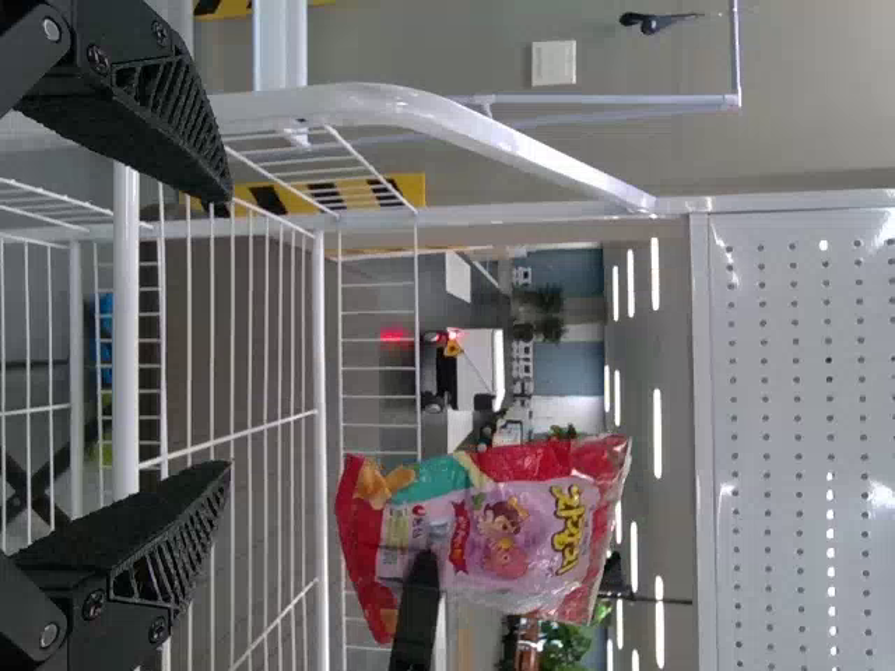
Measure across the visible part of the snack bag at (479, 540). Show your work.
Real span ≈ 20.9 cm
Endpoints: (343, 551), (611, 531)
Span in pixels = √((611 - 343)² + (551 - 531)²) = 269 px
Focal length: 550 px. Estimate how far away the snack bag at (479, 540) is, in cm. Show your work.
Depth = focal length × real span / span in pixels = 550 × 20.9 / 269 = 42.7 cm
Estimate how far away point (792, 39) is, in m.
1.385
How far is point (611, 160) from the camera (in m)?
1.457
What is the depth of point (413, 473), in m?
0.415
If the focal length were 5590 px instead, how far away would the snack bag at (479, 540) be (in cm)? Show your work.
Depth = focal length × real span / span in pixels = 5590 × 20.9 / 269 = 434.3 cm
